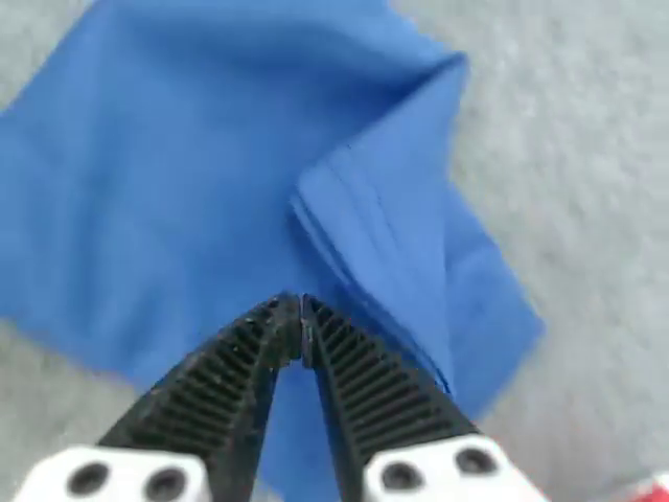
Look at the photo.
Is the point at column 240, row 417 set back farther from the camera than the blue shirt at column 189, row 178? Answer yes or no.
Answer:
no
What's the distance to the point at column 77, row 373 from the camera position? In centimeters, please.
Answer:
17
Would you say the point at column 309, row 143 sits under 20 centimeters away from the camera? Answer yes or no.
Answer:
yes
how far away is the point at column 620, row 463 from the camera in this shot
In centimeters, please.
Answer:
22
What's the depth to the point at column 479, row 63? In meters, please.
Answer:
0.17
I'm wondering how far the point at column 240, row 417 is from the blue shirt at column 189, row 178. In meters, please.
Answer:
0.09
